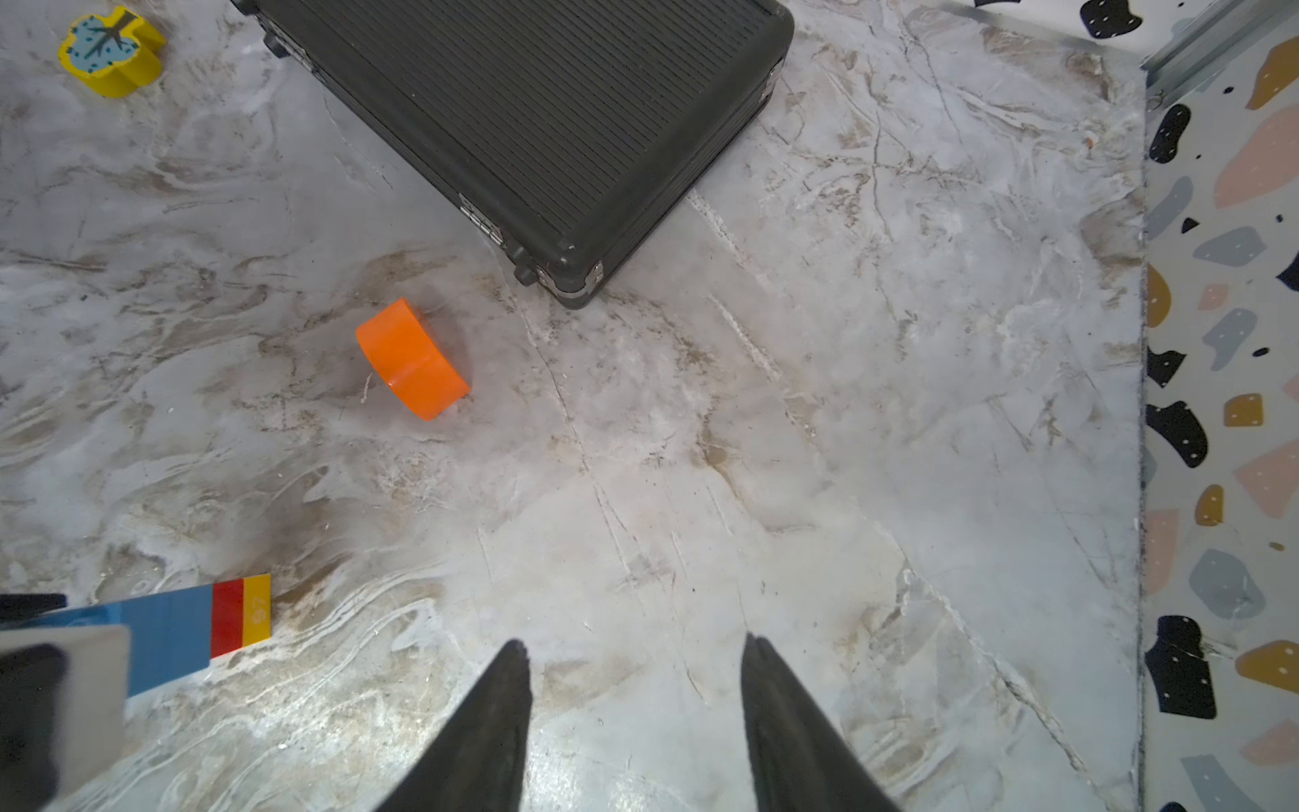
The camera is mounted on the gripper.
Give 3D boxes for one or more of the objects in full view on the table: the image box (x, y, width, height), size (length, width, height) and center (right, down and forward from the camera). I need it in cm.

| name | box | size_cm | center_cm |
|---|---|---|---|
| orange plastic block | [357, 298, 113, 122] | [5.4, 3.2, 3.7] | [-13.4, -2.3, 26.1] |

